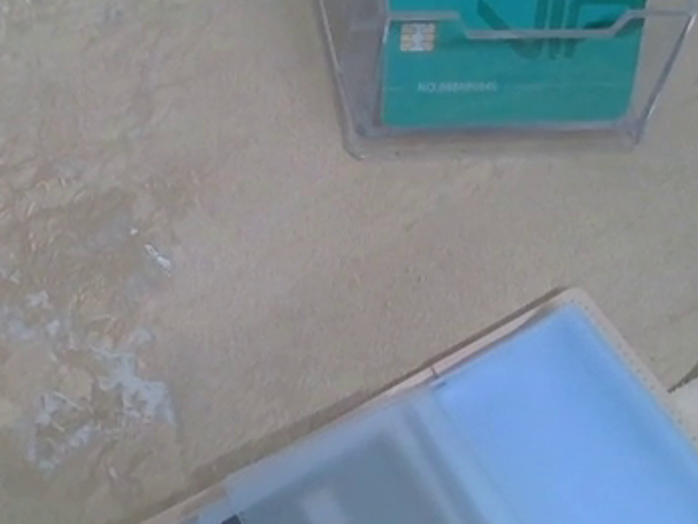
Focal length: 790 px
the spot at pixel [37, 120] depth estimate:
246 mm.
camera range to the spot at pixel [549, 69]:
276 mm.
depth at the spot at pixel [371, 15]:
251 mm.
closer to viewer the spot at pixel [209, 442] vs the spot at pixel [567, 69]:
The spot at pixel [209, 442].
